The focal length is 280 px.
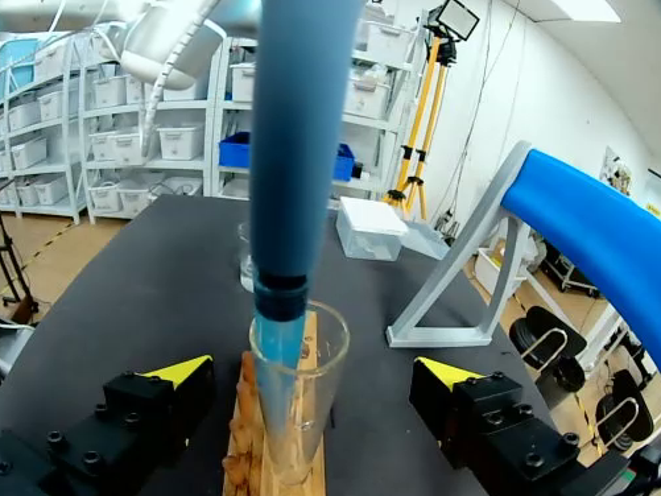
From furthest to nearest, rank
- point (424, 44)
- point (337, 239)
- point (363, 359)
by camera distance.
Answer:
point (424, 44) > point (337, 239) > point (363, 359)

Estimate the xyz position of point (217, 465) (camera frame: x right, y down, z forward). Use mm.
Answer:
(-92, 179, 164)

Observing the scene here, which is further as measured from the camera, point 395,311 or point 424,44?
point 424,44

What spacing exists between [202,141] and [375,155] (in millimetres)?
1349

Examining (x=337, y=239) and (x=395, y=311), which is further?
(x=337, y=239)

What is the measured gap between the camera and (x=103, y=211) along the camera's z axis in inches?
66.33

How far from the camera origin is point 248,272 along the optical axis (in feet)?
1.16

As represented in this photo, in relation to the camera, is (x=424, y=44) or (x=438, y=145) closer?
(x=424, y=44)

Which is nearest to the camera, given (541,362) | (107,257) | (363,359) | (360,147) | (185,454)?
(185,454)

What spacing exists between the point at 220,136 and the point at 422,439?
181.7 centimetres

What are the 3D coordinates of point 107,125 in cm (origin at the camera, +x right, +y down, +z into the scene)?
(-195.9, -113.8, 171.0)

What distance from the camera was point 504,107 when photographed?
6.556 feet

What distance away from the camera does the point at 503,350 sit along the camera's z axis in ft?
1.12

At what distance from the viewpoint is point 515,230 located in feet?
0.85

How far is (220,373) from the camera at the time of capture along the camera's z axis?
0.811ft

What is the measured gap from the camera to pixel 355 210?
1.673 feet

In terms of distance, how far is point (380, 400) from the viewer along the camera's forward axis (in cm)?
25.6

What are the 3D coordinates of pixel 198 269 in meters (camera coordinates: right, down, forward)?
(-0.198, 0.031, 0.385)

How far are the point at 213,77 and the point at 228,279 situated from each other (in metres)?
1.57

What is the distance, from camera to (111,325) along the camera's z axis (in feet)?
0.83

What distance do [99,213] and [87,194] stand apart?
0.20 metres

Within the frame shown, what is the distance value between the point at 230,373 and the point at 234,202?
0.45 meters

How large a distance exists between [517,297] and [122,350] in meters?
2.52
